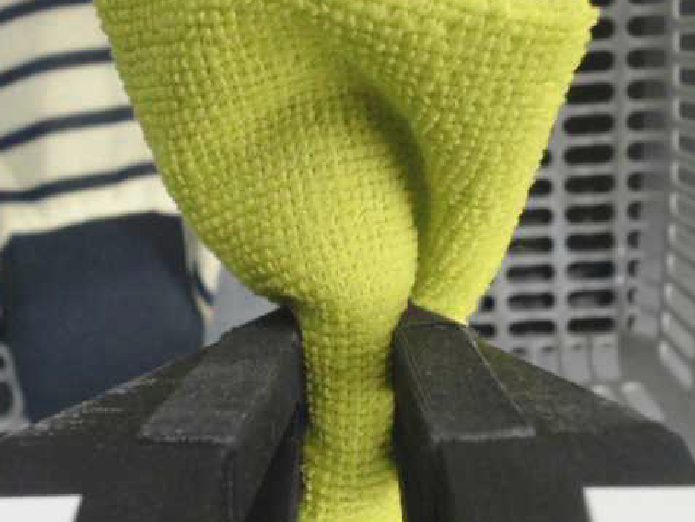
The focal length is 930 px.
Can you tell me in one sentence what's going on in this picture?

A gripper with two dark fingers is pinching a yellow-green textured cloth above a grey slotted basket, with navy-and-cream striped fabric off to the left.

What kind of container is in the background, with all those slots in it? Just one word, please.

Basket

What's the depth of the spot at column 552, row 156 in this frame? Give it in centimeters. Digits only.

46.2

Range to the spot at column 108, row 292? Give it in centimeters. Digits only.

37.9

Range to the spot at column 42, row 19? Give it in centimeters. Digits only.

31.3

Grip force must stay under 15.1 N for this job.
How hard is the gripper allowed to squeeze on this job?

Under 15.1 N

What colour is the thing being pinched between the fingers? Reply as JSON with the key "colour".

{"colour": "yellow-green"}

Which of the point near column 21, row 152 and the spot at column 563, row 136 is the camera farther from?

spot at column 563, row 136

